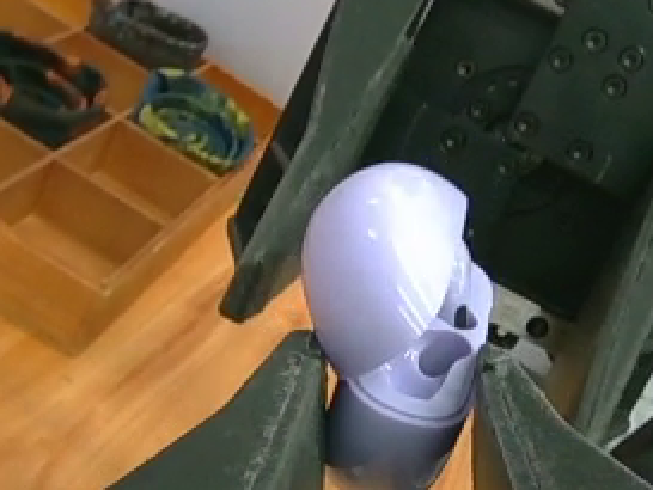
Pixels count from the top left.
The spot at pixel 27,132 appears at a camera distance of 0.601 m.
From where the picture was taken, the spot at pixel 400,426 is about 0.131 m away.
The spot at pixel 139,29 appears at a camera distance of 0.728 m.
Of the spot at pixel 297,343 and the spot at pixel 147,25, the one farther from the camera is the spot at pixel 147,25.
